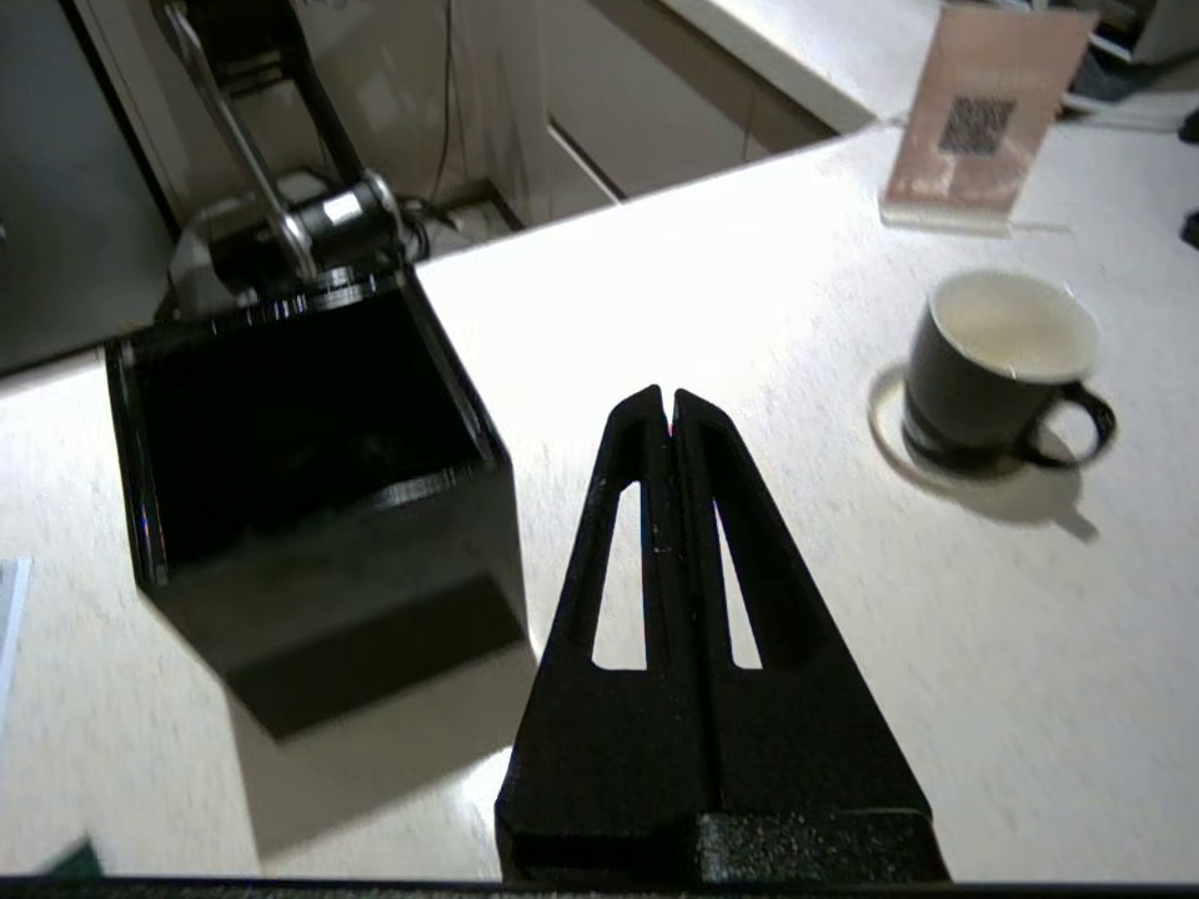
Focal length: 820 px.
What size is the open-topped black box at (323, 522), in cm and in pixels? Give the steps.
Physical size ≈ 18.9 cm
Edge pixels: (276, 304), (363, 704)
Size in the image = √((363 - 276)² + (704 - 304)²) = 409 px
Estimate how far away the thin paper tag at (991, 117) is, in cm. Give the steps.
Physical size ≈ 9.7 cm
Edge pixels: (917, 94), (1045, 135)
Size in the image = √((1045 - 917)² + (135 - 94)²) = 134 px
Depth = focal length × physical size / size in the image = 820 × 9.7 / 134 = 59.4 cm
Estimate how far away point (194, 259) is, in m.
1.51
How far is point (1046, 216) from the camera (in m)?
0.64
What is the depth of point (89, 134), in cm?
152.7
